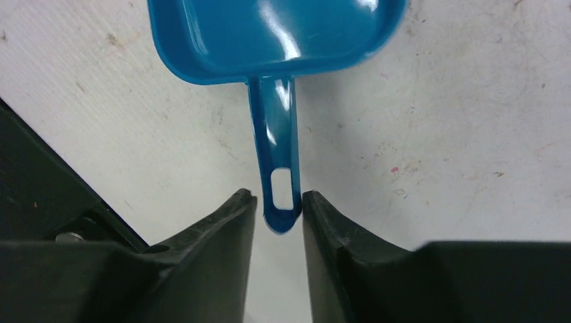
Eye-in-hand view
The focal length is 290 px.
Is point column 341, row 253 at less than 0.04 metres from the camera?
nope
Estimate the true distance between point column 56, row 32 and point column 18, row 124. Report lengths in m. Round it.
0.08 metres
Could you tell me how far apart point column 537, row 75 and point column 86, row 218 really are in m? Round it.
0.35 metres
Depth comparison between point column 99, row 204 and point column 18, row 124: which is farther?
point column 99, row 204
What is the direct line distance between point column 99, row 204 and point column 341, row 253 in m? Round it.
0.24 metres
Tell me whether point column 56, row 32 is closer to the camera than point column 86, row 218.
yep
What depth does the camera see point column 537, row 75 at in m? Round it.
0.18 metres
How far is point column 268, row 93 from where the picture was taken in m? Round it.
0.13 metres
